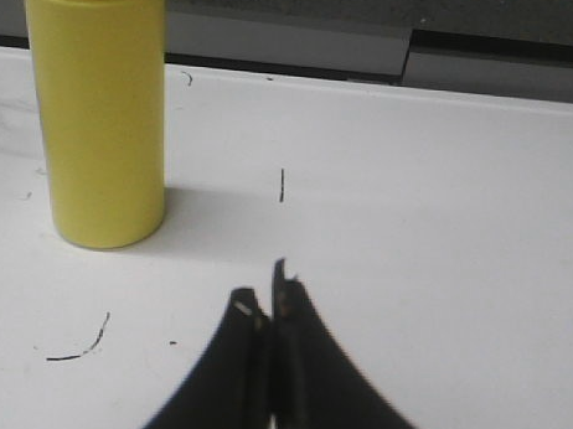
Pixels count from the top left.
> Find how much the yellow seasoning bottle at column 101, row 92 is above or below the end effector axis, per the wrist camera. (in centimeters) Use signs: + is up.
0.4
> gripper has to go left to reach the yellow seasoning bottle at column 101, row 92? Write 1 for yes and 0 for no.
1
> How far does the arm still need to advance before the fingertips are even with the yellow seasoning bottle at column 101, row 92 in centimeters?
17.5
